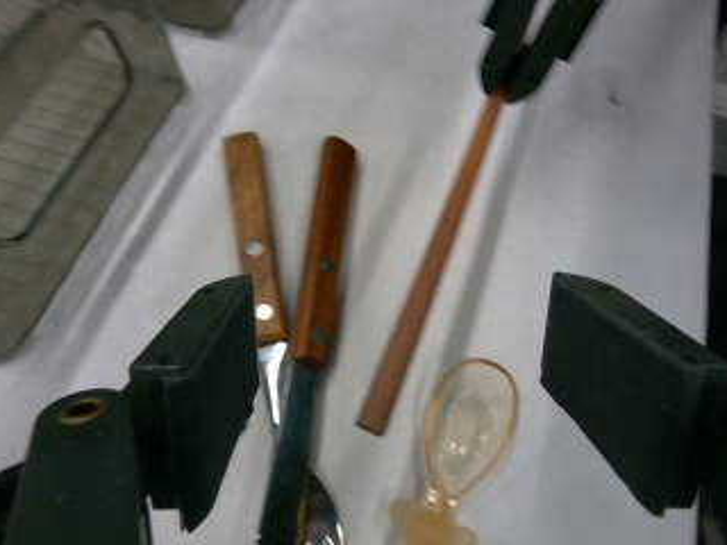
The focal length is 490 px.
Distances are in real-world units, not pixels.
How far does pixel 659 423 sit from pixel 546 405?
10.7 centimetres

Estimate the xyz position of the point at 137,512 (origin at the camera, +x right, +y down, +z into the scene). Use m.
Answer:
(-0.022, 0.024, 0.048)

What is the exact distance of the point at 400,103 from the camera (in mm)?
235

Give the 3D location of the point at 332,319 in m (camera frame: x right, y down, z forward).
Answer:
(-0.011, 0.017, 0.177)

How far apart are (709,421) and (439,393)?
4.14 inches

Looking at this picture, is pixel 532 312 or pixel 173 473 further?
pixel 532 312

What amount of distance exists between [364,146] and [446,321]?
90mm

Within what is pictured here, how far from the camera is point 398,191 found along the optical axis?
21.2cm

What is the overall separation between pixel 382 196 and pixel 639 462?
15.3 cm

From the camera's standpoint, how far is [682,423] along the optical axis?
6.6 cm

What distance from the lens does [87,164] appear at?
0.18m

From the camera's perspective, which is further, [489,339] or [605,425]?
[489,339]

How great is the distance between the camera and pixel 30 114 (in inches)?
8.96

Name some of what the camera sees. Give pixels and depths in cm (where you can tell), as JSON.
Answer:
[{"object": "stick", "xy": [430, 266], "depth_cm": 13.8}, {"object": "clear spoon", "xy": [464, 428]}]

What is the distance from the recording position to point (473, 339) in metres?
0.18

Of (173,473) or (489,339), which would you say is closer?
(173,473)

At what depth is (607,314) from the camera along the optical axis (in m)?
0.08

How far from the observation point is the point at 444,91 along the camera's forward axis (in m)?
0.24
